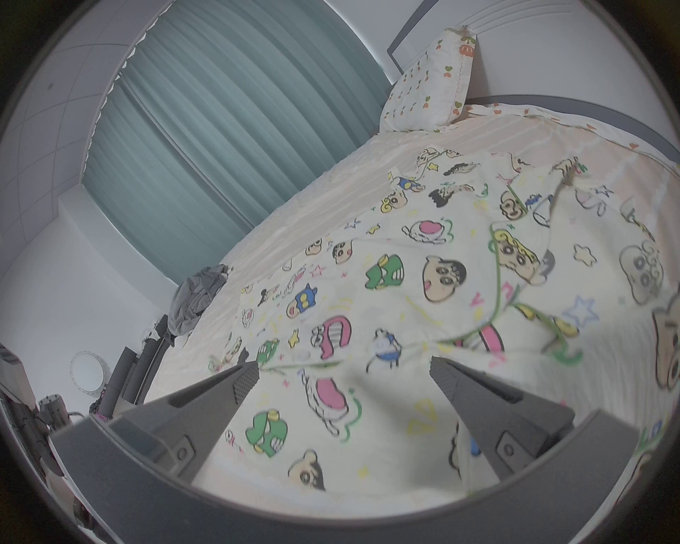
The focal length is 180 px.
The real-world distance between the point at <463, 268> and the point at <256, 298> is approximately 36.5 cm.
The point at <463, 268> appears at a camera distance of 13.7 cm.
The point at <355, 412> sits 11.0 cm from the camera.
The offset in depth of the point at <256, 298> relative to the point at <333, 370> is 22.1 cm.
The z-distance from the camera to the point at <263, 332> is 26.0 cm.
